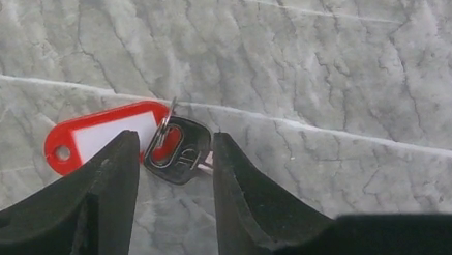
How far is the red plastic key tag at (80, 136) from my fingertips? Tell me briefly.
1.4 in, roughly.
